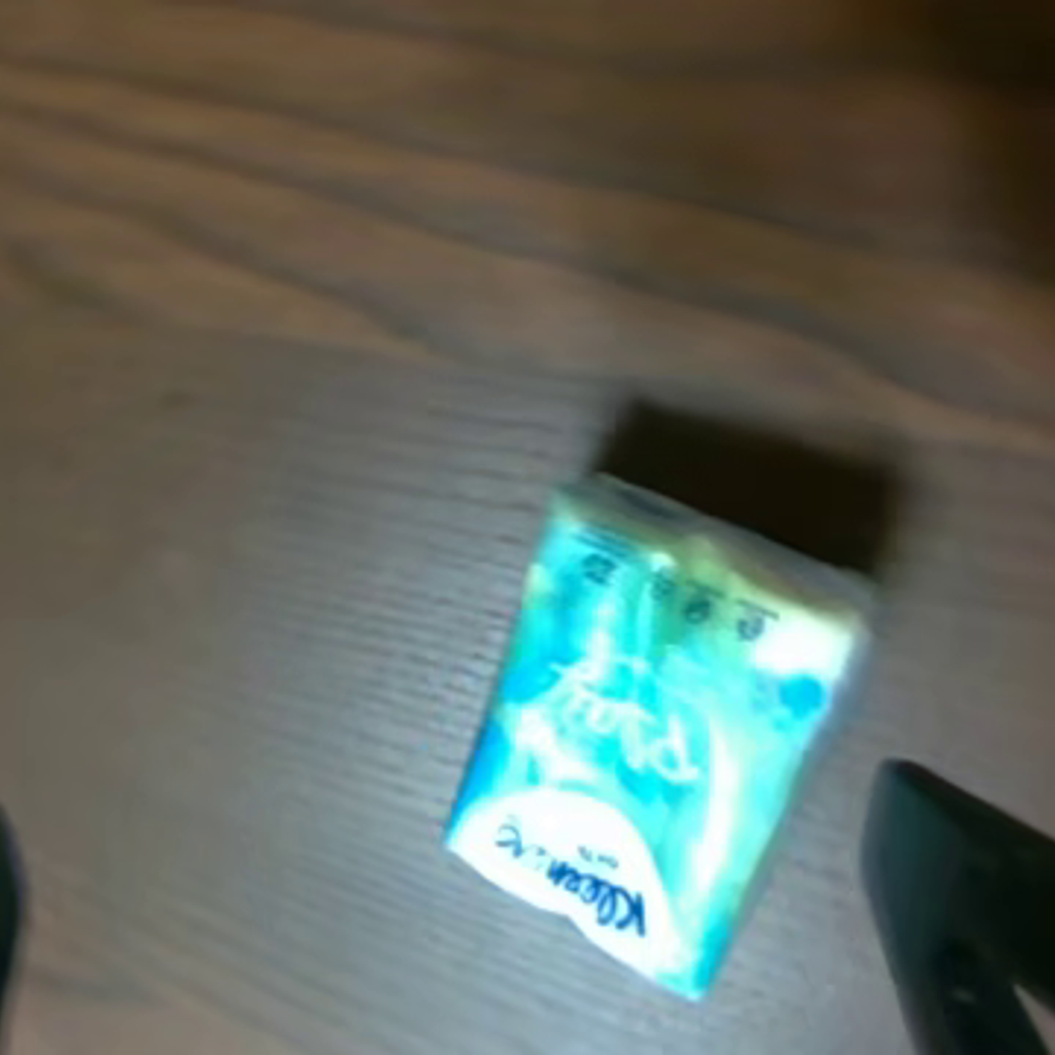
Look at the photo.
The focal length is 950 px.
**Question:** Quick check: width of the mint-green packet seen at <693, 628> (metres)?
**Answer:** 0.047 metres or so.

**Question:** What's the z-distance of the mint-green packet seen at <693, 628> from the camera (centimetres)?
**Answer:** It's about 14.0 centimetres away.

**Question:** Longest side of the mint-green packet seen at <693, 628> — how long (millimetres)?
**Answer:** It measures roughly 70 millimetres.

